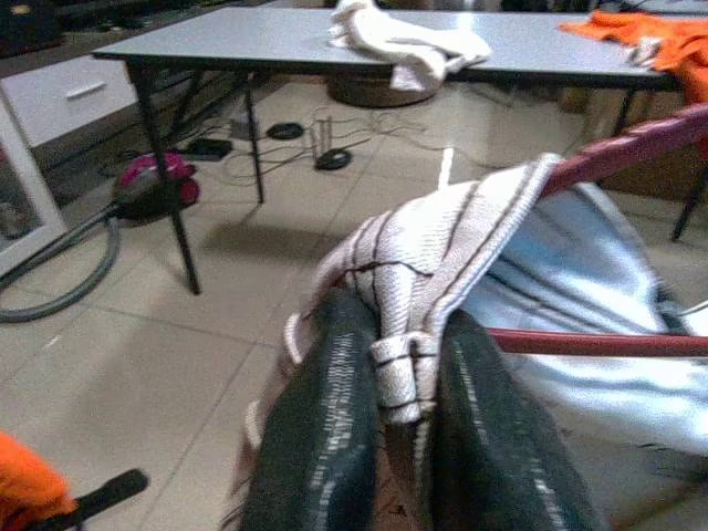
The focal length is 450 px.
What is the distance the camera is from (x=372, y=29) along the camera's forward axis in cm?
88.0

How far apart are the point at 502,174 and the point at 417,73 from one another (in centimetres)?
75.4

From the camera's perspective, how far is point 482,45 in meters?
0.803

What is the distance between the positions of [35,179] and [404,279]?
1.571m

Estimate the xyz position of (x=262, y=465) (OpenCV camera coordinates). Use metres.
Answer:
(-0.013, 0.027, 0.061)

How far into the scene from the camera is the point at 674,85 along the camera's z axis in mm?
783

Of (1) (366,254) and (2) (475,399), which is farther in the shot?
(1) (366,254)

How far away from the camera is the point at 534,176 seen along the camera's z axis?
0.101m

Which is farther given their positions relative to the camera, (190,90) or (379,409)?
(190,90)

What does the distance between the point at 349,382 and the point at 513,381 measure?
0.96 inches

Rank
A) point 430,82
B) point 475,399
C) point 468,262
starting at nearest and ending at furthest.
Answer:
1. point 475,399
2. point 468,262
3. point 430,82

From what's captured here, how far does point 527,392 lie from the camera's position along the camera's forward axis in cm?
6.6

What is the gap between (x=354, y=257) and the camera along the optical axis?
3.97 inches

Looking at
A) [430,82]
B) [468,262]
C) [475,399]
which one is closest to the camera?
[475,399]

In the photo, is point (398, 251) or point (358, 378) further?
point (398, 251)

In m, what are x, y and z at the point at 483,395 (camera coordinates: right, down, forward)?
(0.018, 0.019, 0.063)

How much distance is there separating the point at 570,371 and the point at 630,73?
863 mm

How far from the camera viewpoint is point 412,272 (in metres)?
0.089

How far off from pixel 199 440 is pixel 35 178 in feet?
3.131

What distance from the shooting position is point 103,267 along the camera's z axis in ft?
4.404

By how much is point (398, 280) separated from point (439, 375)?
2.3 centimetres

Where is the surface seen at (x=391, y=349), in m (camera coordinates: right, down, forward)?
(0.006, 0.014, 0.074)

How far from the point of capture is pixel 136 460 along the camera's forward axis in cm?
89.1
